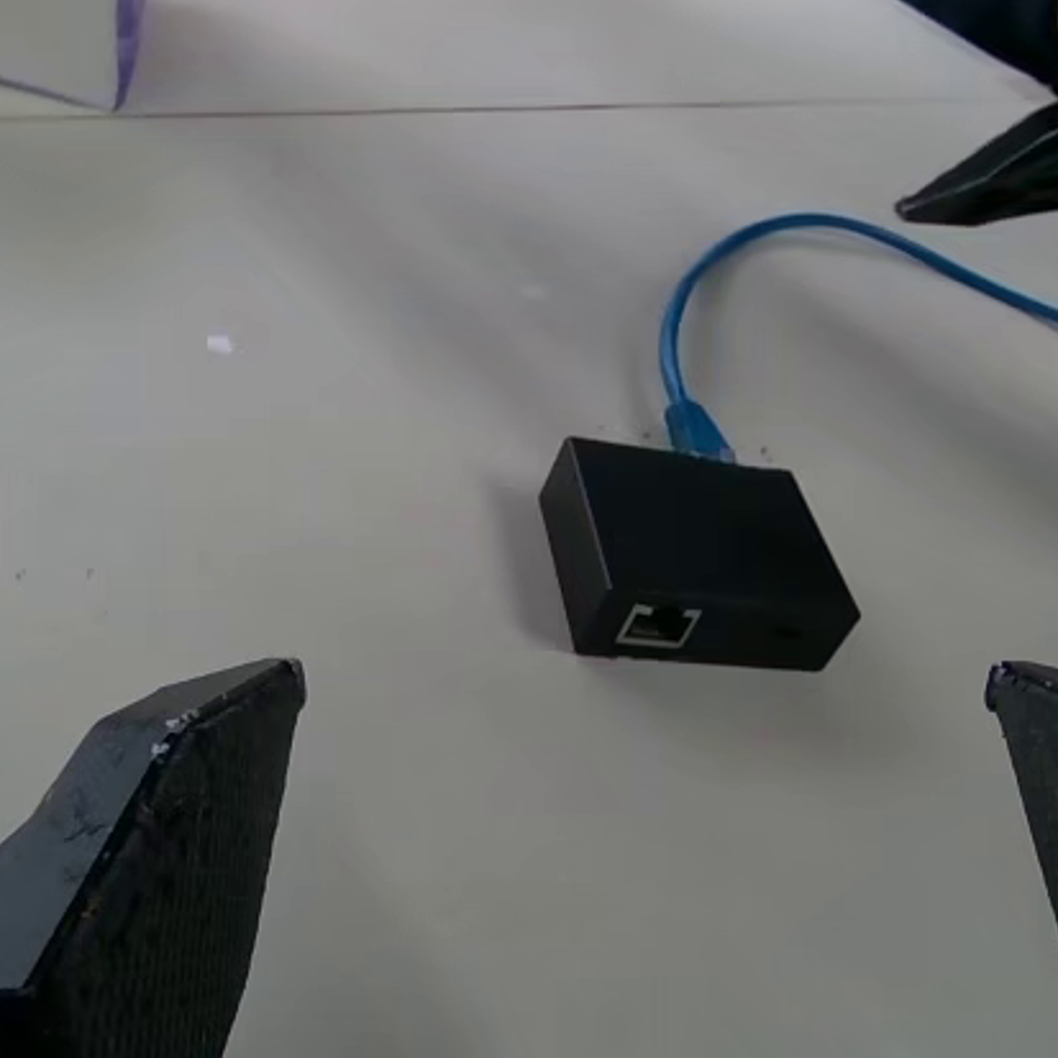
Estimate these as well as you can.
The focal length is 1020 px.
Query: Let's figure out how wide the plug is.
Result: Somewhere near 5.9 centimeters.
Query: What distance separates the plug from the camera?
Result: It's roughly 19.8 centimeters from the lens.
